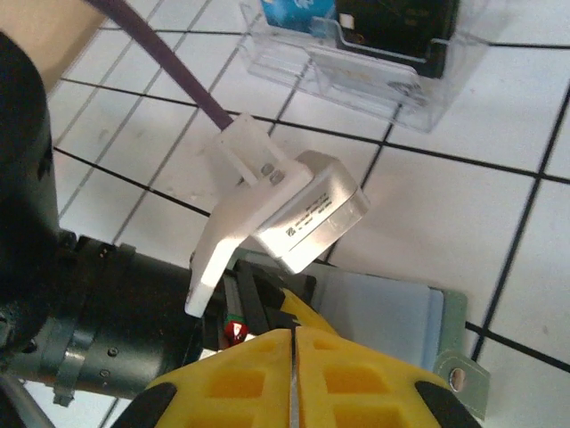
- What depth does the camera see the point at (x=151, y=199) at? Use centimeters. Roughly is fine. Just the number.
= 33
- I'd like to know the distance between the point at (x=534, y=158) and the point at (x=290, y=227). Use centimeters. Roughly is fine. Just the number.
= 18
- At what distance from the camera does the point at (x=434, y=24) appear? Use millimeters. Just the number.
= 213
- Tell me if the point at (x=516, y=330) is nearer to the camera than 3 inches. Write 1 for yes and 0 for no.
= 0
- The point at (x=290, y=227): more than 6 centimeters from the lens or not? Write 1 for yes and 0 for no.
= 1
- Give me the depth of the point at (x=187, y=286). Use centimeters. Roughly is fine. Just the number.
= 14
